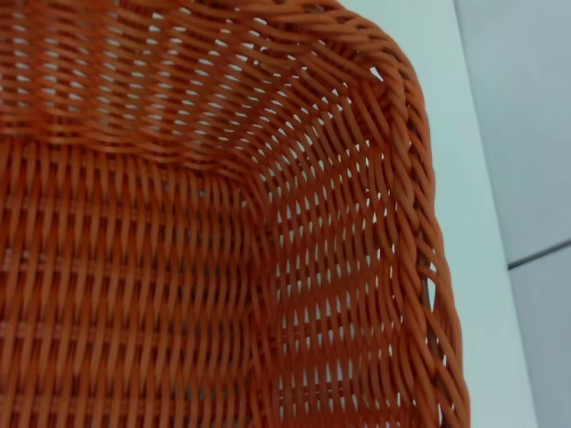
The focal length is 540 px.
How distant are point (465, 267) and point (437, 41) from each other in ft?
0.554

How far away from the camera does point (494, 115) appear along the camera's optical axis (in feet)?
1.171

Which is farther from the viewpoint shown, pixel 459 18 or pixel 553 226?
pixel 459 18

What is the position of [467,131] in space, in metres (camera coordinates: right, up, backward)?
(0.116, 0.056, -0.360)

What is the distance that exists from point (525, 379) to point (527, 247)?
0.073 m

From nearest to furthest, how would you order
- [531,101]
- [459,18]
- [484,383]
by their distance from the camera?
[484,383] < [531,101] < [459,18]

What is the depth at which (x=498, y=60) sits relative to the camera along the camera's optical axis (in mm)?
364

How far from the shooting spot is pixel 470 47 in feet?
1.276

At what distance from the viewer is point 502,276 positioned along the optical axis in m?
0.321

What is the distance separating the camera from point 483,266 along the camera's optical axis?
1.039 ft

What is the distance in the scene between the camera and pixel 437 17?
1.295ft

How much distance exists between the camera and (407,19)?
376 millimetres

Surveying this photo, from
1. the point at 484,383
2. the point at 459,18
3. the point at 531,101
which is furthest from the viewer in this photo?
the point at 459,18

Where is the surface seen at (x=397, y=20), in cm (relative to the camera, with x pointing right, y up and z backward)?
(7.2, 13.2, -37.0)

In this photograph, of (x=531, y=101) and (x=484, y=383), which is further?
(x=531, y=101)

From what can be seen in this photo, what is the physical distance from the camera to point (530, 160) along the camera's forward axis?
0.325 metres

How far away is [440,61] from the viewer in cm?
37.6

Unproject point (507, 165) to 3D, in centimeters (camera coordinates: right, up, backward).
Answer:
(13.5, 3.1, -34.0)

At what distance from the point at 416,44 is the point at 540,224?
14.7 cm

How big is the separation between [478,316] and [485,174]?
9.9 cm

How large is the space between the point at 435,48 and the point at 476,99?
4.6 cm

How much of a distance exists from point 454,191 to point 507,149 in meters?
0.046
